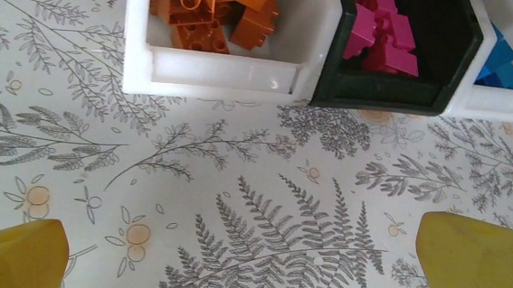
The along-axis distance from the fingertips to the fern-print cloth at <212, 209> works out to 3.9in.
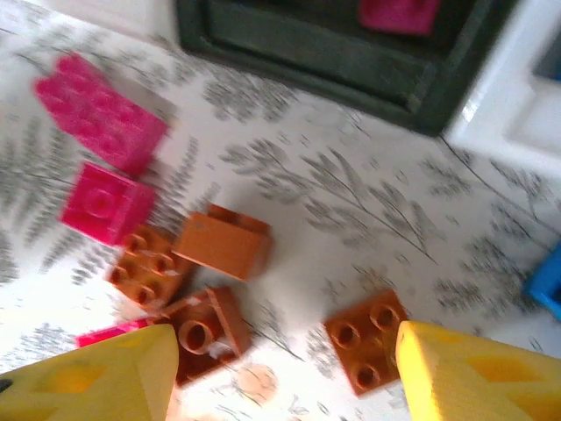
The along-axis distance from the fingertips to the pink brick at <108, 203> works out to 3.0in.
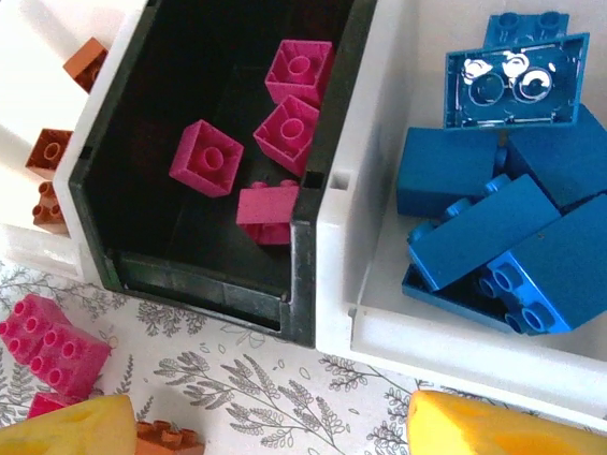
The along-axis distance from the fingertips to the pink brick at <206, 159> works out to 6.7in.
